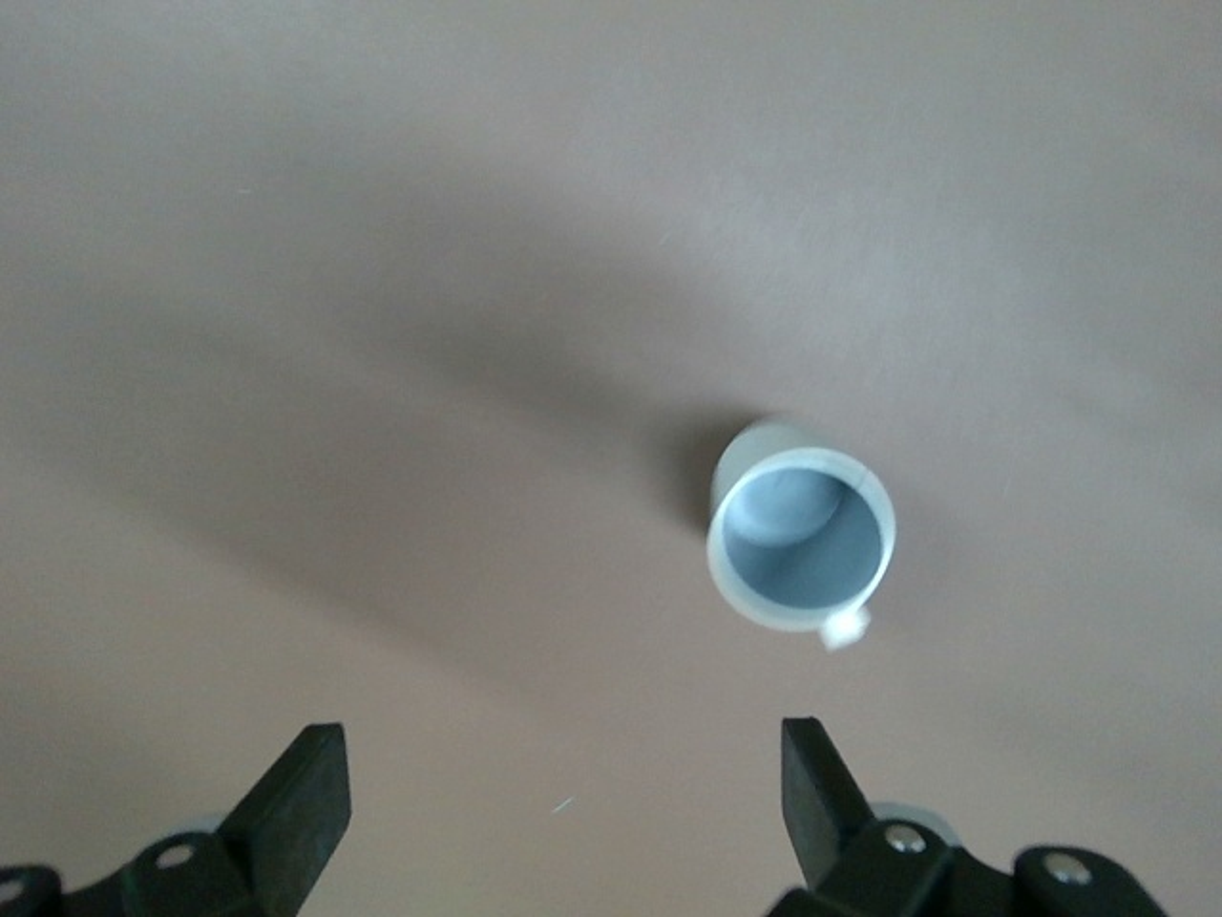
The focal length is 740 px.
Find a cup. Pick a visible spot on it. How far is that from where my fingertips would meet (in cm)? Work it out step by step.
Where the fingertips would meet: pixel (567, 730), depth ≈ 16.4 cm
Cup: pixel (804, 516), depth ≈ 41.8 cm
Forward = object depth - fingertip depth = 41.8 - 16.4 = 25.4 cm
Right of the fingertips ≈ 11.8 cm
Down from the fingertips ≈ -2.8 cm
Straight-line distance = √(forward² + right² + down²) = √(25.4² + 11.8² + (-2.8)²) = 28.1 cm
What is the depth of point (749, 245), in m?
0.39
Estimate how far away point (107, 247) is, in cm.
43.2
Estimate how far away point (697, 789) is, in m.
0.49
